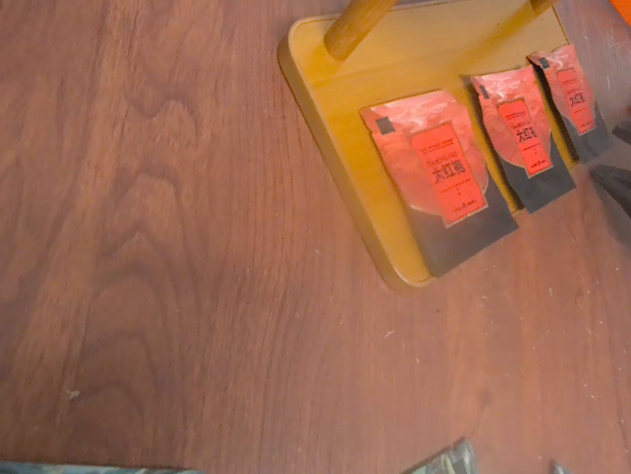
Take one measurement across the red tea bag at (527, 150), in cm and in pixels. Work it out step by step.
Physical size: about 9.0 cm
Edge pixels: (499, 72), (546, 203)
Size in the image = sqrt((546 - 499)^2 + (203 - 72)^2) = 139 px
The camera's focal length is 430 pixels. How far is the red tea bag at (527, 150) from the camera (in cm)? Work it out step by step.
Depth = focal length * physical size / size in the image = 430 * 9.0 / 139 = 27.8 cm
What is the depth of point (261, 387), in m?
0.17
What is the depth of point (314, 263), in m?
0.20
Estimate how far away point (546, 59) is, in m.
0.34
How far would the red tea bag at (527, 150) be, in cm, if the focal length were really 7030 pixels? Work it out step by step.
Depth = focal length * physical size / size in the image = 7030 * 9.0 / 139 = 455.2 cm
